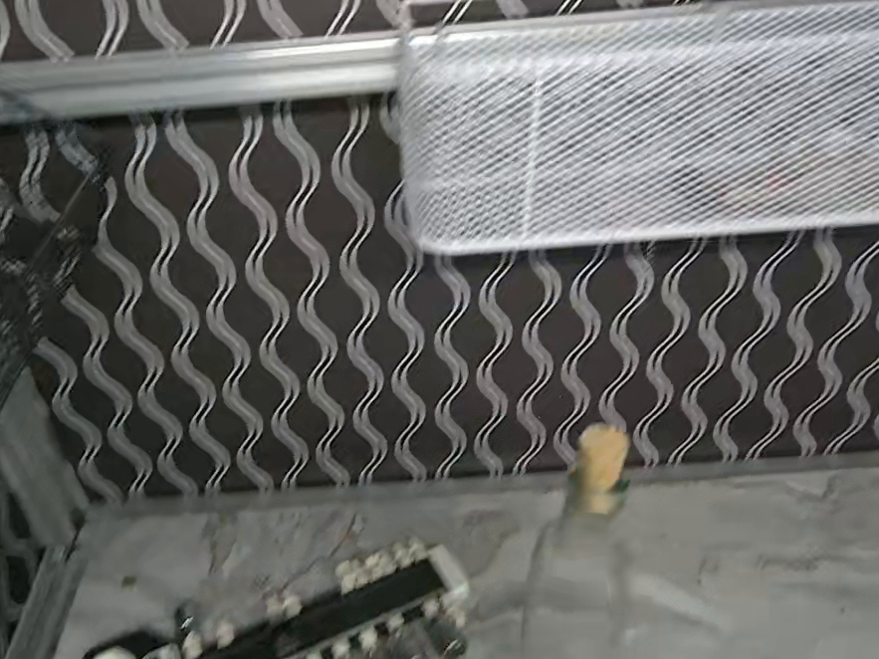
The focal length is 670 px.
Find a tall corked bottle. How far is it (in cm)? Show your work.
Pixel: (579, 567)
Edge pixels: (526, 591), (629, 615)
Size in pixels = sqrt((629 - 526)**2 + (615 - 591)**2) = 106 px
True size ~ 5.7 cm
Distance = focal length * true size / size in pixels = 670 * 5.7 / 106 = 36.0 cm
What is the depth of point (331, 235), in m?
0.568
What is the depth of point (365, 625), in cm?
54.7
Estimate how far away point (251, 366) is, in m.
0.637
